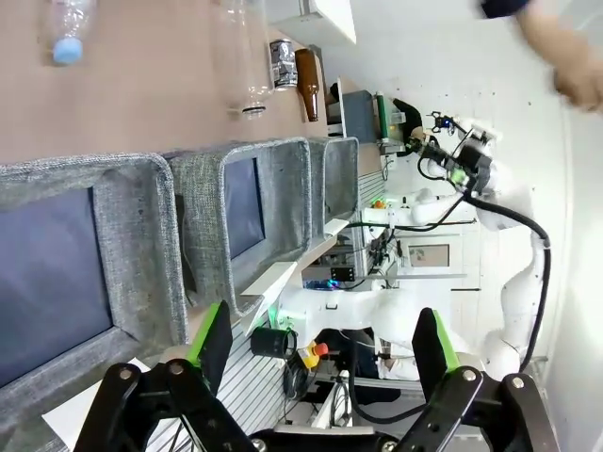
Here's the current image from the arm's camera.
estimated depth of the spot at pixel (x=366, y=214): 205.8 centimetres.
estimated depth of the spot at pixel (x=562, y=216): 279.3 centimetres.
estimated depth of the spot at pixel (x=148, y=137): 40.4 centimetres.
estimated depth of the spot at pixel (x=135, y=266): 35.0 centimetres.
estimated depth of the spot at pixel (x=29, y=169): 17.0 centimetres.
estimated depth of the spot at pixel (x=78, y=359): 28.9 centimetres.
